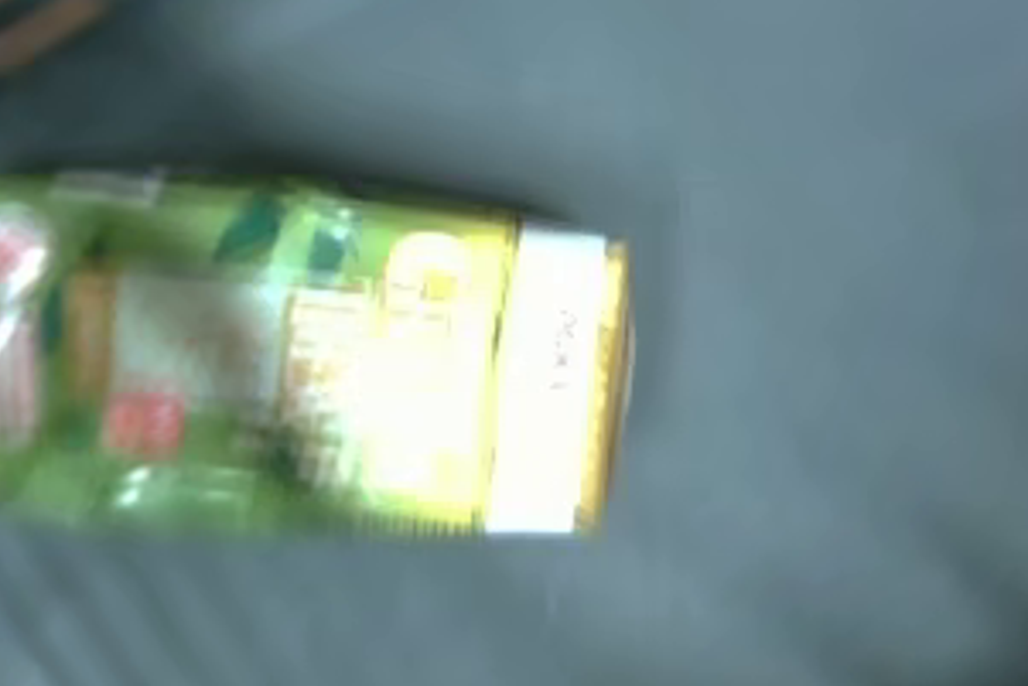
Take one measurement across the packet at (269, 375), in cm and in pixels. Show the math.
Actual size: about 6.9 cm
Edges: (265, 534), (276, 183)
Apparent size = sqrt((276 - 265)^2 + (534 - 183)^2) = 351 px
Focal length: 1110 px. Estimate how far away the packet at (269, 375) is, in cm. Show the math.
Depth = focal length * actual size / apparent size = 1110 * 6.9 / 351 = 21.8 cm
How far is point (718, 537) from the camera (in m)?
0.258
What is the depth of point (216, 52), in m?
0.234
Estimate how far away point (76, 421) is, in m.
0.217
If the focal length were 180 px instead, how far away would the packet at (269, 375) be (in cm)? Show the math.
Depth = focal length * actual size / apparent size = 180 * 6.9 / 351 = 3.5 cm
